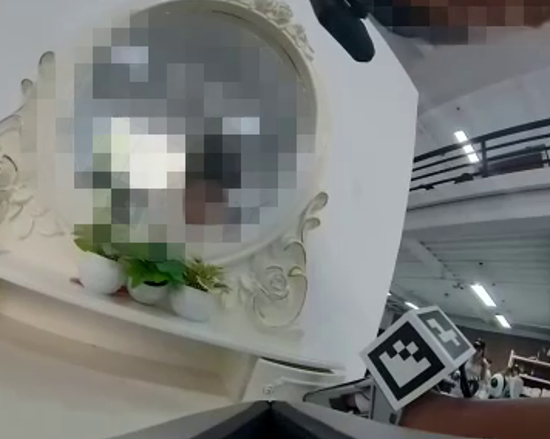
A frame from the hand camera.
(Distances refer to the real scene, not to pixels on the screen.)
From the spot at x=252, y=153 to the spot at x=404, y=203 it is 58.5 centimetres.
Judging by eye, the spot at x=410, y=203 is 295.1 centimetres from the camera.
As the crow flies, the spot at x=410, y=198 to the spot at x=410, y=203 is 8.9 centimetres.
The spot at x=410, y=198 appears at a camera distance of 300.2 centimetres.
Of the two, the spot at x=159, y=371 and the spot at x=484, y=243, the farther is the spot at x=484, y=243.
